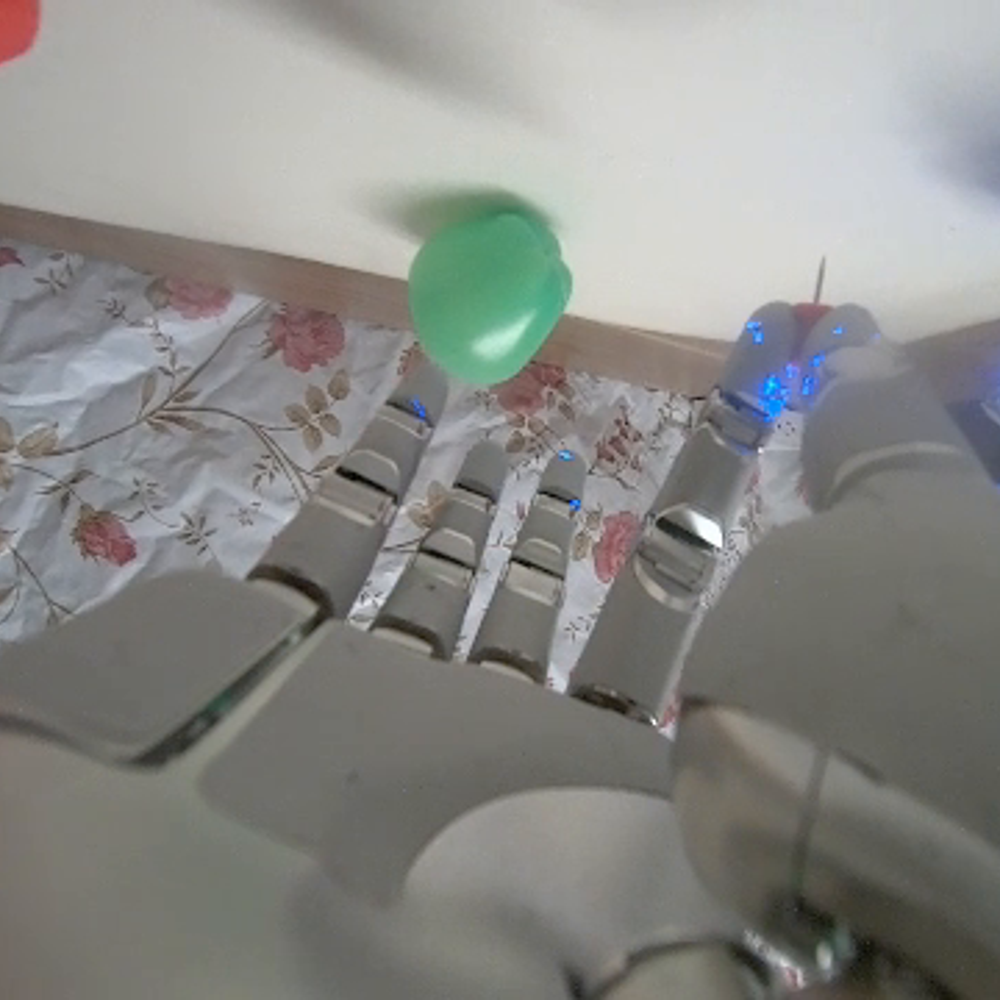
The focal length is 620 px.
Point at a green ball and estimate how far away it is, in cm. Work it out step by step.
Location: (490, 293)
Edges: (417, 327), (565, 265)
Size in the image = √((565 − 417)² + (327 − 265)²) = 160 px
True size ≈ 7.2 cm
Distance from the camera = focal length × true size / size in the image = 620 × 7.2 / 160 = 27.9 cm
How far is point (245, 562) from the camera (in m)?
0.51
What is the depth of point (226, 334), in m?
0.51
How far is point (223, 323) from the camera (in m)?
0.50
